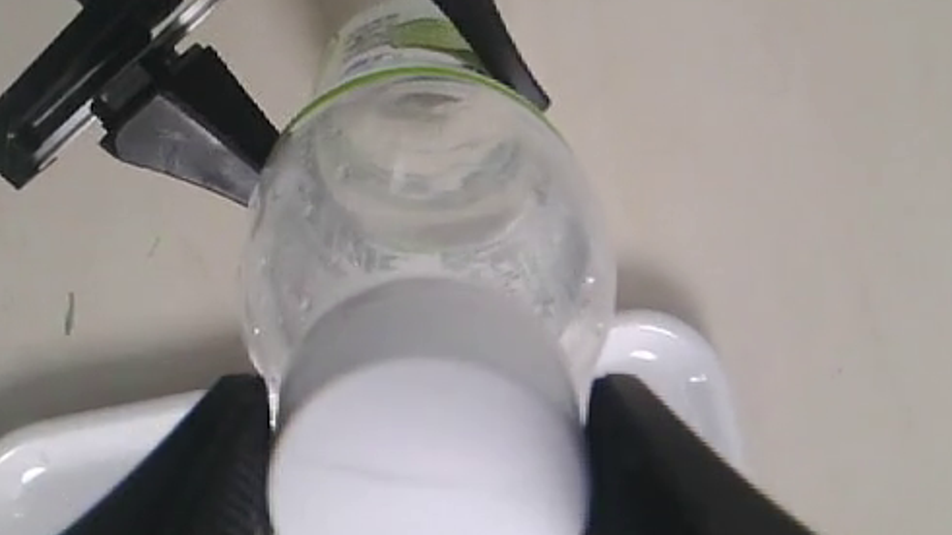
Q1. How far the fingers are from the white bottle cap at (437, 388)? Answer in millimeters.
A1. 21 millimeters

